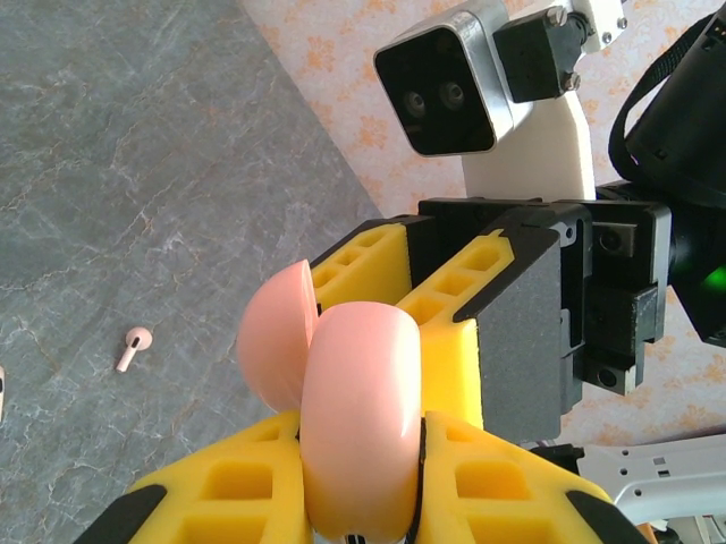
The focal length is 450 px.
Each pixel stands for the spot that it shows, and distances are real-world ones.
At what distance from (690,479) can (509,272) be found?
1.263 feet

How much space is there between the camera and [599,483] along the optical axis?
1.288ft

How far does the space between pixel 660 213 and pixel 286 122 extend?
52.2 centimetres

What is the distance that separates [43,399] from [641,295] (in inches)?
11.71

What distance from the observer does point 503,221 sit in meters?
0.133

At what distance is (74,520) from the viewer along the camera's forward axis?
0.788 feet

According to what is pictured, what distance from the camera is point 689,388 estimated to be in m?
0.656

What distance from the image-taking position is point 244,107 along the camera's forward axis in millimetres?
525

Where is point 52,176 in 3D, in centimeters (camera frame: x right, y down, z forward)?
(-21.6, -6.9, 31.4)

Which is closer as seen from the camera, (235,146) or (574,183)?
(574,183)

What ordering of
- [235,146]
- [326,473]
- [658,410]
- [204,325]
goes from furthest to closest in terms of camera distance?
1. [658,410]
2. [235,146]
3. [204,325]
4. [326,473]

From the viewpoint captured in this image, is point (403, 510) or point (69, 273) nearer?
point (403, 510)

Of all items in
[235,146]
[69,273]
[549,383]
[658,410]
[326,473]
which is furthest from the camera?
[658,410]

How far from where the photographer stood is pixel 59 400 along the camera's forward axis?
0.259m

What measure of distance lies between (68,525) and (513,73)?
0.300 meters

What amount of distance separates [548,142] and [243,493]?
0.137m

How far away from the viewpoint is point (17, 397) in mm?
245

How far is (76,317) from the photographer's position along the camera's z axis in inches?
11.22

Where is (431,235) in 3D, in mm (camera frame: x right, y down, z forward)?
(28, -14, 169)

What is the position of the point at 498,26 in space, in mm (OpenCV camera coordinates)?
(41, -71, 128)

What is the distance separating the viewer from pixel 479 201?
161mm

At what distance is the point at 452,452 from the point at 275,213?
1.420 feet

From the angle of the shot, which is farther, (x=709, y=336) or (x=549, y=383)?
(x=709, y=336)
